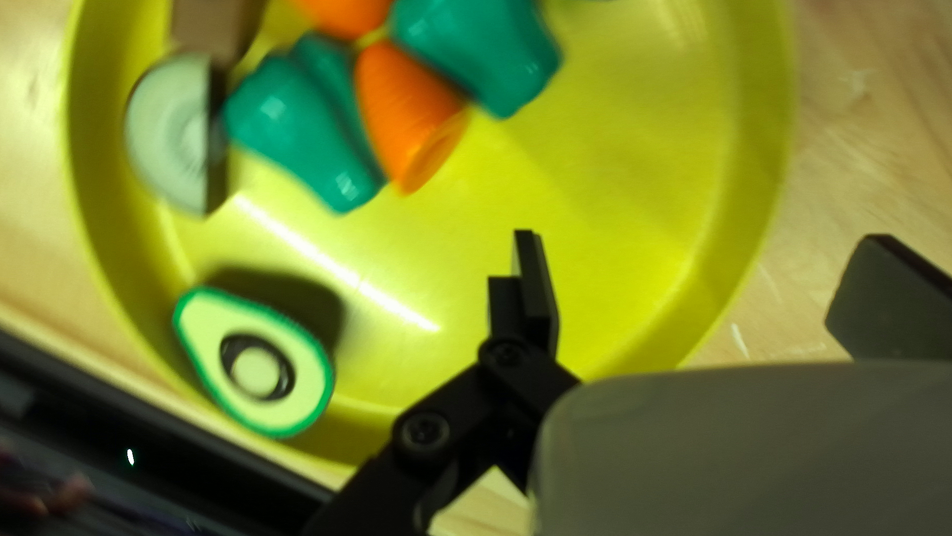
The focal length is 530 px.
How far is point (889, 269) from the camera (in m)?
0.128
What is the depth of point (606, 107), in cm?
20.0
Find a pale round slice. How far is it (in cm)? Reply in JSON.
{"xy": [171, 135], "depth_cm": 16.8}
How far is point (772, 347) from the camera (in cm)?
26.0
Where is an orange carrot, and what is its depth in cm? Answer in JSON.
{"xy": [402, 109], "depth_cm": 16.6}
